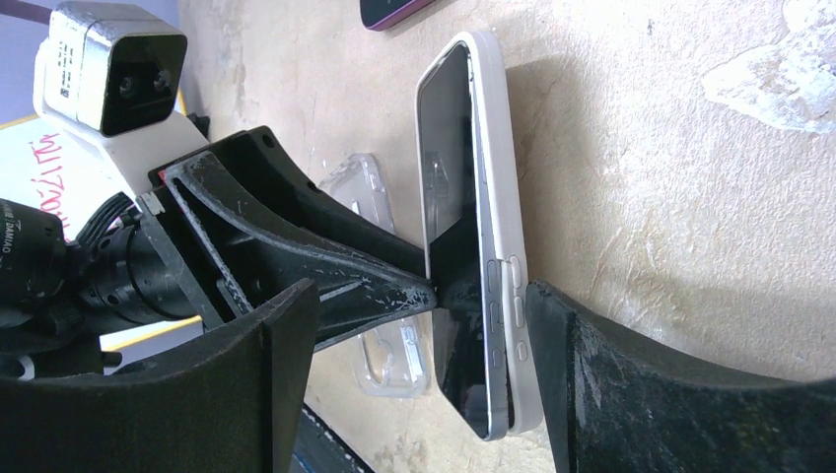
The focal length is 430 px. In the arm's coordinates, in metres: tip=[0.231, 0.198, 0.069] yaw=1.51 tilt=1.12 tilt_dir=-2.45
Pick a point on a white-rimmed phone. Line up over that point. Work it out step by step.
White-rimmed phone: pixel (474, 243)
Where the gripper would land: (468, 278)
Error right in the image ≈ 0.003 m
Error up in the image ≈ 0.013 m
Image right, in the arm's axes = (cos(yaw), sin(yaw)) = (cos(1.51), sin(1.51)) = (0.061, 0.998)
Image up, in the arm's axes = (-sin(yaw), cos(yaw)) = (-0.998, 0.061)
Move = error right · image right + error up · image up = 0.003 · (0.061, 0.998) + 0.013 · (-0.998, 0.061) = (-0.013, 0.004) m
Goal = tip + move = (0.231, 0.198) + (-0.013, 0.004) = (0.218, 0.202) m
Distance to move = √((-0.013)² + 0.004²) = 0.014 m
Lined up before the move (within 0.02 m)? 0.014 < 0.02, so yes
